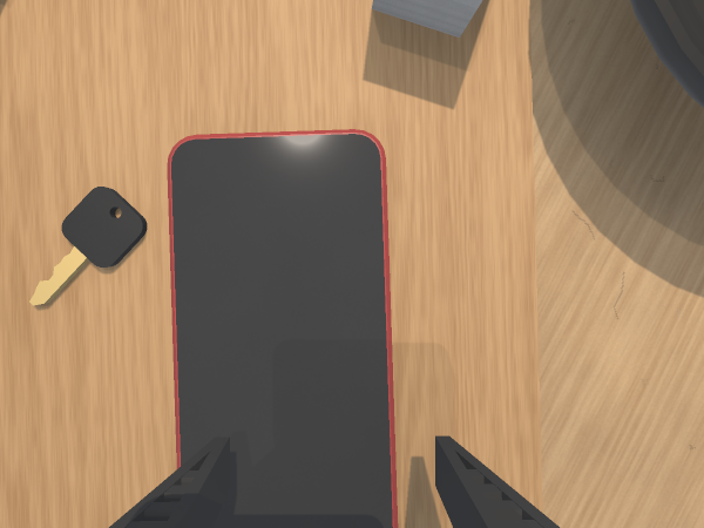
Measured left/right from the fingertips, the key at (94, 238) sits 8.0 centimeters to the left.
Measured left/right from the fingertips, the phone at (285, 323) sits 1.5 centimeters to the left.
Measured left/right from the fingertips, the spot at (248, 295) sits 2.7 centimeters to the left.
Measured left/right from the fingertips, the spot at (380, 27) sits 1.7 centimeters to the right.
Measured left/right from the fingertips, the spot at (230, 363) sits 3.3 centimeters to the left.
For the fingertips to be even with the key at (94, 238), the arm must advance 2.2 centimeters.
